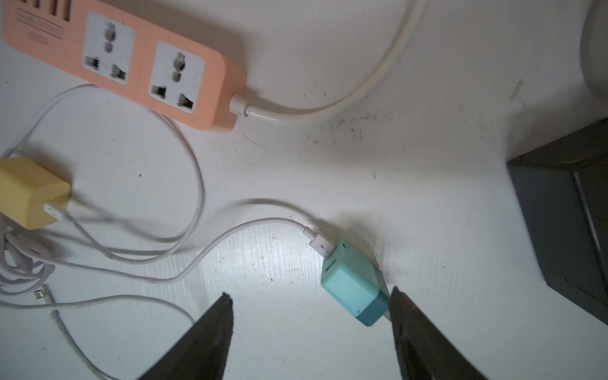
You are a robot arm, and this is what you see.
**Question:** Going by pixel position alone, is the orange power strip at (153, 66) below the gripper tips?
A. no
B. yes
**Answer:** A. no

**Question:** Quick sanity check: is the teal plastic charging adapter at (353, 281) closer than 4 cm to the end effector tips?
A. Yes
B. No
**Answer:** B. No

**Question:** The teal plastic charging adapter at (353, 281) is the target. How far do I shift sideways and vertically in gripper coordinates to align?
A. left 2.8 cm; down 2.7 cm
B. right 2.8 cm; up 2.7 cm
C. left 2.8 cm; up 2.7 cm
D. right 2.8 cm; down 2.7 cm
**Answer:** D. right 2.8 cm; down 2.7 cm

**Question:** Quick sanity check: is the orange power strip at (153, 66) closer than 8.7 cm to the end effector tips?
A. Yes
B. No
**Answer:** B. No

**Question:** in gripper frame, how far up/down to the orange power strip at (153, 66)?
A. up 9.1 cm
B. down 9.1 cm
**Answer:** A. up 9.1 cm

